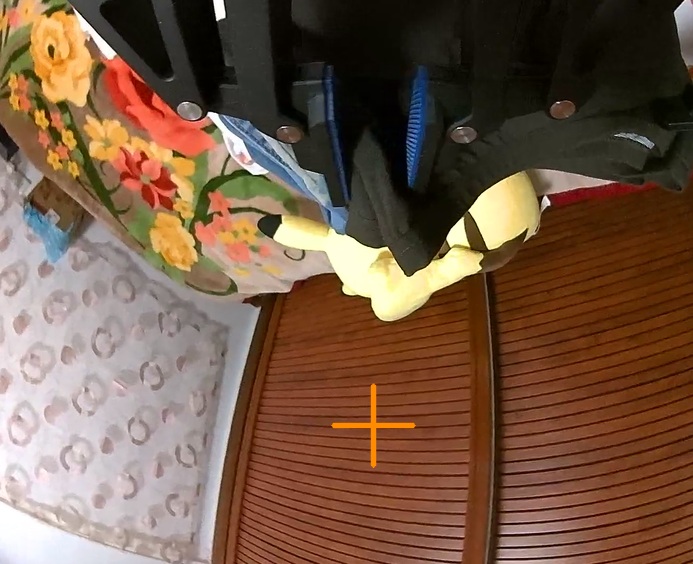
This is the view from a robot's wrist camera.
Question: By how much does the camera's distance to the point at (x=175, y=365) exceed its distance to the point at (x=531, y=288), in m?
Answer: 0.945

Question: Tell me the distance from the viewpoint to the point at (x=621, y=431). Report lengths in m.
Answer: 0.445

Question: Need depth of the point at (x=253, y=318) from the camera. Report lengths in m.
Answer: 2.085

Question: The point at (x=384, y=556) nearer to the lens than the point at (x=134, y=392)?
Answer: Yes

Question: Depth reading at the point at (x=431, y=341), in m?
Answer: 0.823

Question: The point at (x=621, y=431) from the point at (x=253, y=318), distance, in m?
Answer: 2.012

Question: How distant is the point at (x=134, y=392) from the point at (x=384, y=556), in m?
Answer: 1.505

